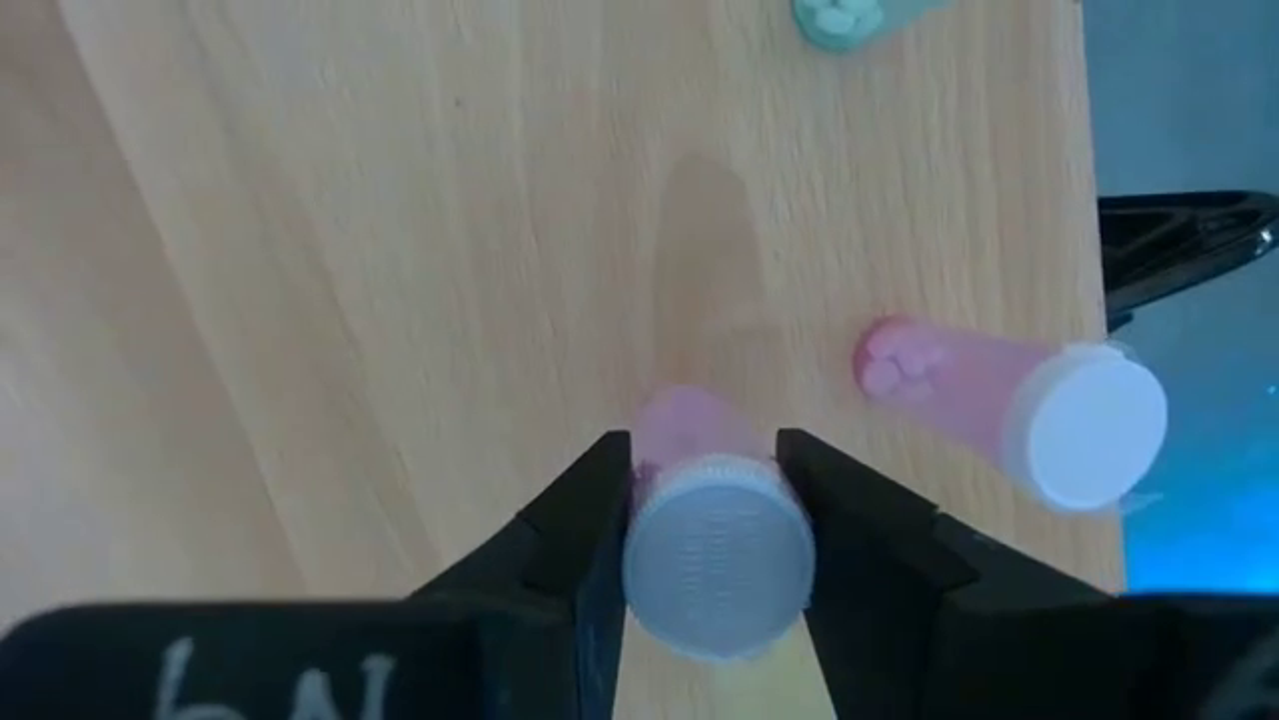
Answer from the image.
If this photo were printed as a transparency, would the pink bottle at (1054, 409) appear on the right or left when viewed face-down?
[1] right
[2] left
2
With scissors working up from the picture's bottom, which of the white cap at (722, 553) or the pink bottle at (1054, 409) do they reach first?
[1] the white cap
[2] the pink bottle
1
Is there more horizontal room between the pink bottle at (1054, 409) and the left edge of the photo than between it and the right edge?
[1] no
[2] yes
2
